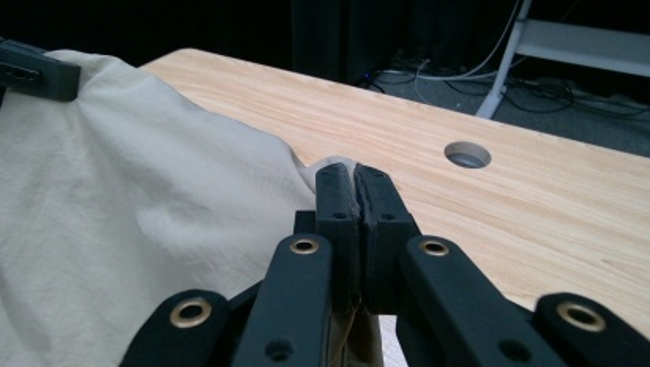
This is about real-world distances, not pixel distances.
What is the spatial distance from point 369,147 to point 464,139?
0.11 metres

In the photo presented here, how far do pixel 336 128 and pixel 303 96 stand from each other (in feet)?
0.31

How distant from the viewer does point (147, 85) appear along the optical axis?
211mm

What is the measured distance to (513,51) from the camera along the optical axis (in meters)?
1.57

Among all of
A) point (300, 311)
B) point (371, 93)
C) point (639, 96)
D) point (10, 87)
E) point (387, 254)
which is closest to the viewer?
point (300, 311)

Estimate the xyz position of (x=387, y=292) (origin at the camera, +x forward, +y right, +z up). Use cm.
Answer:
(8.4, 1.5, -2.7)

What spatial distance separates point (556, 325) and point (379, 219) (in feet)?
0.13

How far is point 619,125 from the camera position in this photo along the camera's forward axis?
1.55 metres

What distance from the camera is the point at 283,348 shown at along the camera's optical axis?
5.1 centimetres

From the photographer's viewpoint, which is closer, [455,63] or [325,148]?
[325,148]

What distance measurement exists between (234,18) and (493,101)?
126.4cm

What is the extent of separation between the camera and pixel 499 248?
0.950 ft

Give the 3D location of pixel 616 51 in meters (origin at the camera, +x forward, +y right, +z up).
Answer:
(1.434, 1.211, 0.552)

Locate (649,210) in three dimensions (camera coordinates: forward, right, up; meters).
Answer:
(0.316, 0.297, -0.025)

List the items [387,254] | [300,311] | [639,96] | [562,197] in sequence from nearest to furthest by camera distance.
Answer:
[300,311] → [387,254] → [562,197] → [639,96]

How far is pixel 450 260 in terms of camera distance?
71mm

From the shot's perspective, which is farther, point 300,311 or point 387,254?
point 387,254

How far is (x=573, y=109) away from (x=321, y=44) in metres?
1.25

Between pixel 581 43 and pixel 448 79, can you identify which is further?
pixel 448 79

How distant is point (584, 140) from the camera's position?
146.9 cm

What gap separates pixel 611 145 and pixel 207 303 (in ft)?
6.07

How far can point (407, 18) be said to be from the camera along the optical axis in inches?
75.98

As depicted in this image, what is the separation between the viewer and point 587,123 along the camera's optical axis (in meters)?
1.56
